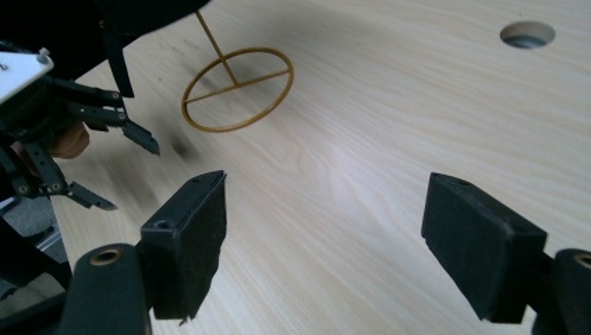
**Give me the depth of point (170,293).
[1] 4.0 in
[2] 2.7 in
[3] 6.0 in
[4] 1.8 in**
2

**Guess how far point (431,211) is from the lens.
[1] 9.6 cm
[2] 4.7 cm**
1

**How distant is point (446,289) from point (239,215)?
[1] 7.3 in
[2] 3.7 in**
1

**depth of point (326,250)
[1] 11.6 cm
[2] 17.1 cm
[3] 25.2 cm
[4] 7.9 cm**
3

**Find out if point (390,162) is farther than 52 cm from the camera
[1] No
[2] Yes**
1

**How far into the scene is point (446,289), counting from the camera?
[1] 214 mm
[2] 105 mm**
1

